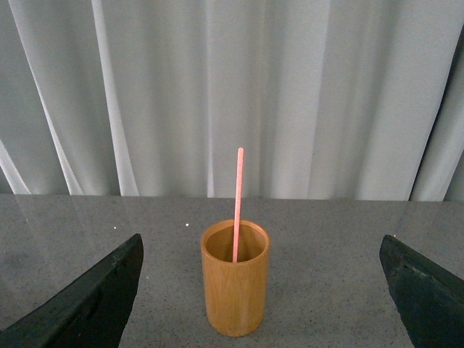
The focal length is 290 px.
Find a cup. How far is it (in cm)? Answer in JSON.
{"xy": [234, 284], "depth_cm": 31.9}
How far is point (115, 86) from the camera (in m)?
0.52
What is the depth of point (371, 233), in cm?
55.0
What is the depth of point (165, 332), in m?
0.38
